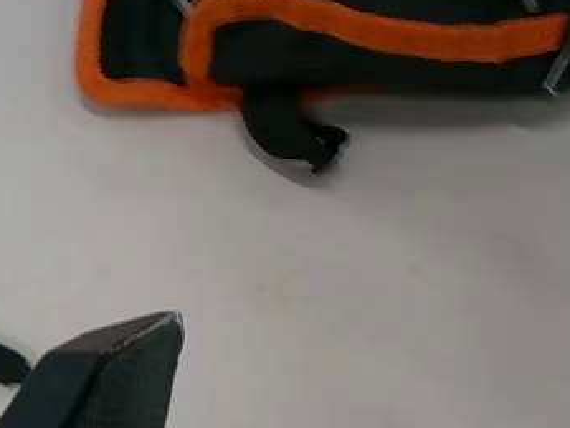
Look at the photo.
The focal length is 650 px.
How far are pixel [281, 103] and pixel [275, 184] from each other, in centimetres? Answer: around 3.0 centimetres
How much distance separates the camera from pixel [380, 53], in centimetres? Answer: around 21.7 centimetres
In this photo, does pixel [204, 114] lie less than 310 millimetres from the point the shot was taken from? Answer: yes
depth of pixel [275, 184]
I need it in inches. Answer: around 8.8 inches
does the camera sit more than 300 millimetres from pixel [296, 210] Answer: no
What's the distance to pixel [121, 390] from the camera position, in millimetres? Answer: around 77 millimetres
